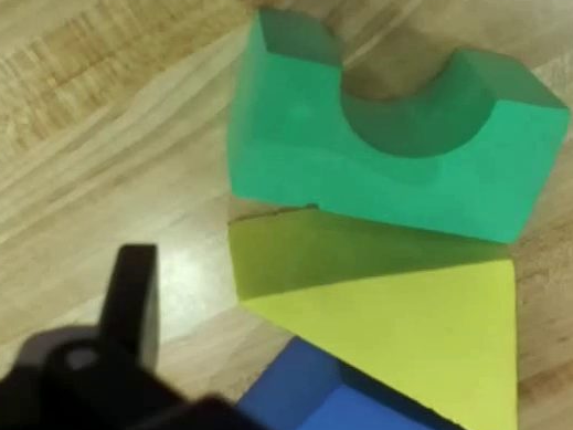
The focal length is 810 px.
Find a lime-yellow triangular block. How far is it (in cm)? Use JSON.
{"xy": [395, 294], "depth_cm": 20.9}
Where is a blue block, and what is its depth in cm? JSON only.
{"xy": [351, 425], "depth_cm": 23.2}
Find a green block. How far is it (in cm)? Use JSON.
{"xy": [435, 159], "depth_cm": 19.1}
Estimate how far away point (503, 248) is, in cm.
20.7
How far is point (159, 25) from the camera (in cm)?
21.2
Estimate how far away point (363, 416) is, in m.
0.230
